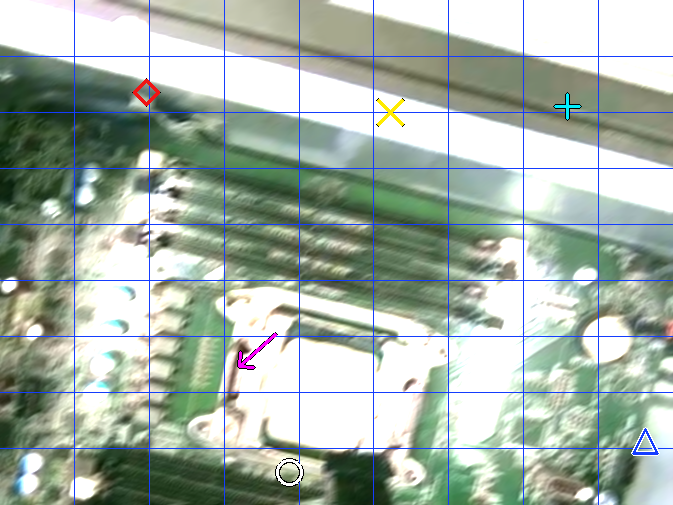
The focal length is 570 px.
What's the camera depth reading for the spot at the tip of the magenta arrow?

about 24.3 centimetres

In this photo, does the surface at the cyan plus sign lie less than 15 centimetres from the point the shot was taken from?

yes

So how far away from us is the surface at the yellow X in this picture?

about 9.4 centimetres

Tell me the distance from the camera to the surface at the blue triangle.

about 27.2 centimetres

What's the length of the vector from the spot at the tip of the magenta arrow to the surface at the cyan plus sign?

about 18.4 centimetres

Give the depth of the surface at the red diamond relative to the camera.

about 19.0 centimetres

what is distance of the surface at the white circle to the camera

about 24.8 centimetres

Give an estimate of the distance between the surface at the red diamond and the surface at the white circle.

about 16.8 centimetres

